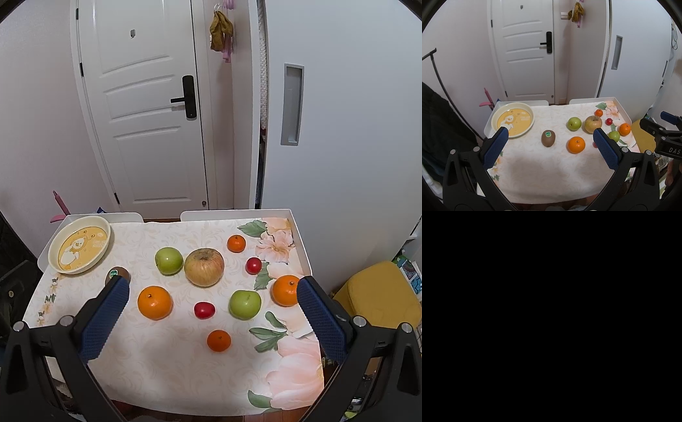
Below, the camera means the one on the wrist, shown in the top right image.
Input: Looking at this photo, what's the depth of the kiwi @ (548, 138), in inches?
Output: 12.8 inches
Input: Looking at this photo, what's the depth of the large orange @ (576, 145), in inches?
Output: 11.4 inches
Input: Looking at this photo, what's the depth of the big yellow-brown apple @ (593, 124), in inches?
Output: 13.2 inches
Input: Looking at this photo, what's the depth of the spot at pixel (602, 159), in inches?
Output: 10.7 inches
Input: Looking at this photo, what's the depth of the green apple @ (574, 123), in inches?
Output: 14.2 inches
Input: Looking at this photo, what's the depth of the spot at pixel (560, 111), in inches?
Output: 18.5 inches
